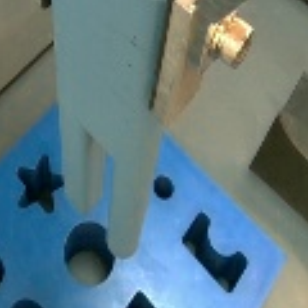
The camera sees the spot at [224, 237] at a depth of 369 mm.
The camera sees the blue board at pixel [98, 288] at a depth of 330 mm.
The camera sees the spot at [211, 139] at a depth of 472 mm.
